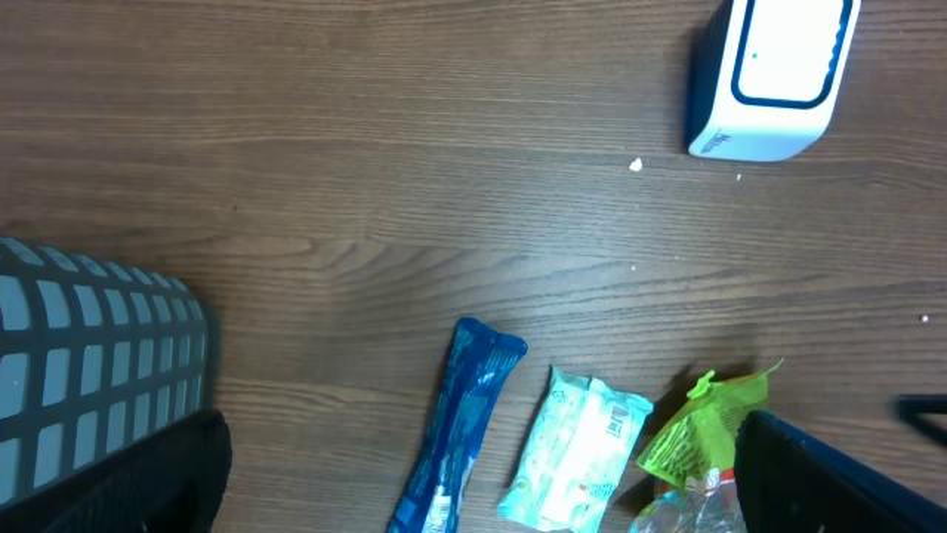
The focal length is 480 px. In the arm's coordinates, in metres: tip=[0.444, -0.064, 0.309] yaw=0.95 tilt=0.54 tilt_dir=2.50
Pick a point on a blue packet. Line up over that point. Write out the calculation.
Blue packet: pixel (489, 353)
Where the gripper would land: (469, 341)
Error right in the image ≈ 0.016 m
Error up in the image ≈ -0.008 m
Image right, in the arm's axes = (cos(yaw), sin(yaw)) = (cos(0.95), sin(0.95)) = (0.582, 0.813)
Image up, in the arm's axes = (-sin(yaw), cos(yaw)) = (-0.813, 0.582)
Move = error right · image right + error up · image up = 0.016 · (0.582, 0.813) + (-0.008) · (-0.813, 0.582) = (0.016, 0.008) m
Goal = tip + move = (0.444, -0.064) + (0.016, 0.008) = (0.460, -0.056) m
Length of the move = √(0.016² + 0.008²) = 0.018 m
Lined up before the move (within 0.02 m)? 0.018 < 0.02, so yes
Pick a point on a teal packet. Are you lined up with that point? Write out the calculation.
Teal packet: pixel (589, 421)
Where the gripper would land: (469, 341)
Error right in the image ≈ 0.094 m
Error up in the image ≈ -0.061 m
Image right, in the arm's axes = (cos(yaw), sin(yaw)) = (cos(0.95), sin(0.95)) = (0.582, 0.813)
Image up, in the arm's axes = (-sin(yaw), cos(yaw)) = (-0.813, 0.582)
Move = error right · image right + error up · image up = 0.094 · (0.582, 0.813) + (-0.061) · (-0.813, 0.582) = (0.104, 0.041) m
Goal = tip + move = (0.444, -0.064) + (0.104, 0.041) = (0.548, -0.023) m
Length of the move = √(0.104² + 0.041²) = 0.112 m
Lined up (within 0.02 m)? 0.112 ≥ 0.02, so no
